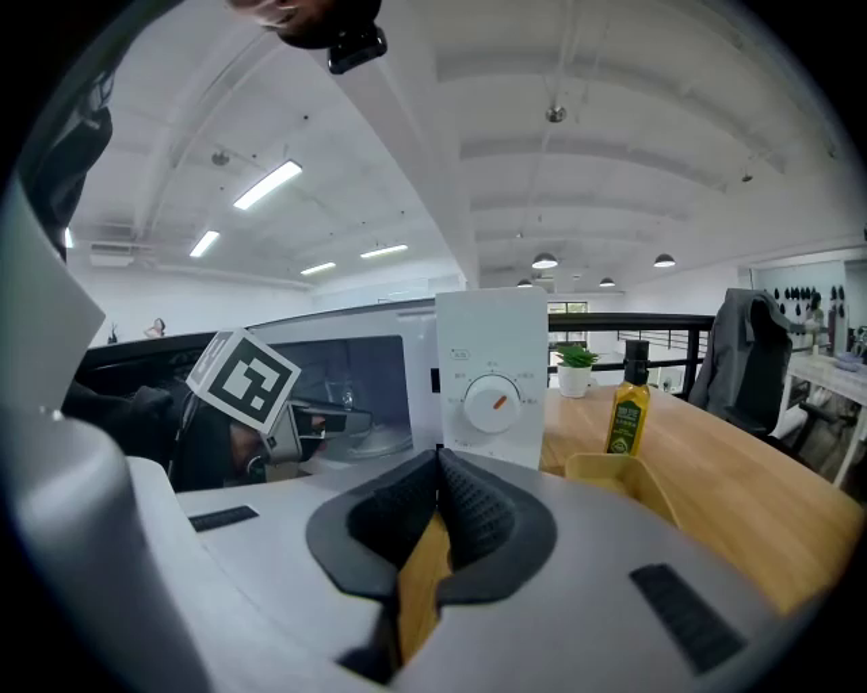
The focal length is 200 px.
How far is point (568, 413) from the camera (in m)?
0.49
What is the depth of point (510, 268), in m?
7.05
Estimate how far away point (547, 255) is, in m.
3.88
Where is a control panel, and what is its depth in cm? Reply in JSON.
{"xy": [489, 385], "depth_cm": 13.8}
